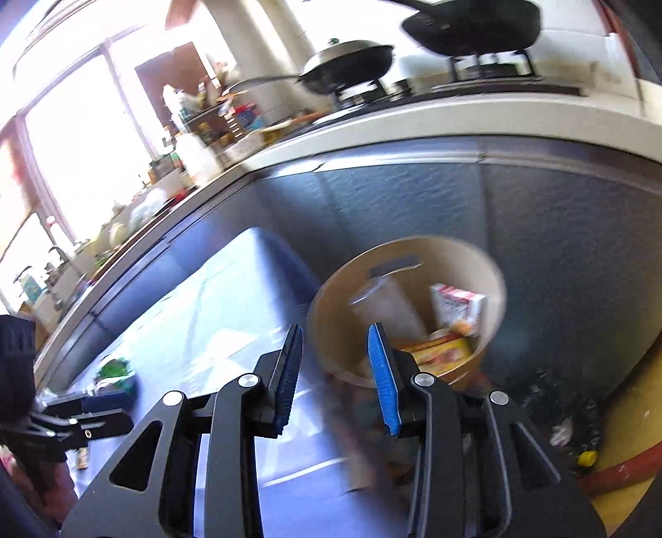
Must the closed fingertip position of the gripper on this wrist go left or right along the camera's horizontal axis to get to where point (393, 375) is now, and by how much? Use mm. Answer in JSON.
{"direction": "right", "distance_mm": 19}

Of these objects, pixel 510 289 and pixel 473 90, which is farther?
pixel 510 289

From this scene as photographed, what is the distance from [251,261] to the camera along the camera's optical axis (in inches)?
15.03

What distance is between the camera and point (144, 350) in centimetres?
34.7

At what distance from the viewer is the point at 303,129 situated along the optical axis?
667mm

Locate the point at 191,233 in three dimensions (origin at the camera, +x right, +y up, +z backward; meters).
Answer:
(-0.470, 0.125, -0.752)

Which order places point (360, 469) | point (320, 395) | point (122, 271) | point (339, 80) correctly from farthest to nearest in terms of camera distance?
1. point (122, 271)
2. point (339, 80)
3. point (320, 395)
4. point (360, 469)

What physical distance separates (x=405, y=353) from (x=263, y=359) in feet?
0.181

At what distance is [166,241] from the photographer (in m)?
0.700

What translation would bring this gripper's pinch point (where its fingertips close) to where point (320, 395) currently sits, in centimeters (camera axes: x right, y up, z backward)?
(-1.0, -5.6, -4.4)

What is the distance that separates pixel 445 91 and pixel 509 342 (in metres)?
0.480

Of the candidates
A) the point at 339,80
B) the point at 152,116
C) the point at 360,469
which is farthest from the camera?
the point at 152,116

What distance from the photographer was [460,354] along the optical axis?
0.287 meters

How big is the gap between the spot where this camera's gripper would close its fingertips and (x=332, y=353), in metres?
0.154

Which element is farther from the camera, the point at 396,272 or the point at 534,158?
the point at 396,272

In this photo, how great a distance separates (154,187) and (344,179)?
3.560 feet

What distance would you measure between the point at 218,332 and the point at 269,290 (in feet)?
0.279

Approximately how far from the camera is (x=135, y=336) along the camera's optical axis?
413 millimetres

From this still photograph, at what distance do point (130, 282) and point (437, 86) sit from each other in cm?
99.1

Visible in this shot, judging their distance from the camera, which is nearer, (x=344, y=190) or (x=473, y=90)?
(x=473, y=90)

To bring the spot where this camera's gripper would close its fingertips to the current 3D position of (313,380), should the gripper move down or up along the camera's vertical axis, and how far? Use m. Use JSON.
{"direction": "down", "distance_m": 0.049}

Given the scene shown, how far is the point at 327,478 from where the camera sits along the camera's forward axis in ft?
0.385

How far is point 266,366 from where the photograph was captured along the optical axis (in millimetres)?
89

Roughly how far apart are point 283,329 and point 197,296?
24.6 centimetres

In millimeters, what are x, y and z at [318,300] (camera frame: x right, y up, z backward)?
(-18, -36, -313)

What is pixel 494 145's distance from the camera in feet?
0.794

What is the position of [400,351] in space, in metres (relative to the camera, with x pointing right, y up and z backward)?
(0.026, -0.031, -0.094)
